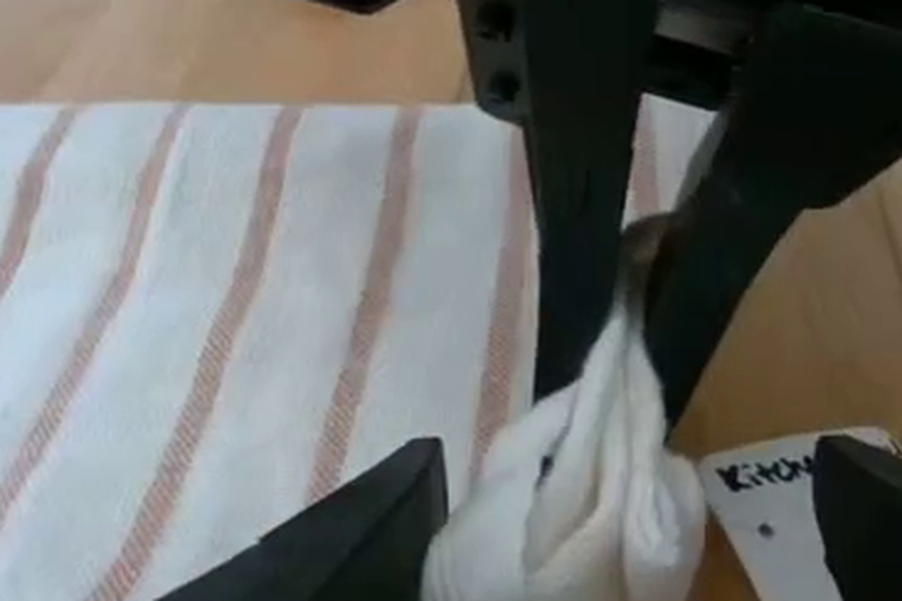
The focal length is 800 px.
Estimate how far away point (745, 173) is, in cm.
12.1
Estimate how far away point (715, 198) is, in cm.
12.3
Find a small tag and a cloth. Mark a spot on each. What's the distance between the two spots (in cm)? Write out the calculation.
Small tag: at (757, 476), depth ≈ 16.4 cm
Cloth: at (565, 550), depth ≈ 10.1 cm
Difference across the image ≈ 4.0 cm
Depth difference = 16.4 - 10.1 = 6.3 cm
Total distance = sqrt(difference across the image^2 + depth difference^2) = sqrt(4.0^2 + 6.3^2) = 7.5 cm
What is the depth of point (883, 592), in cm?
8.8
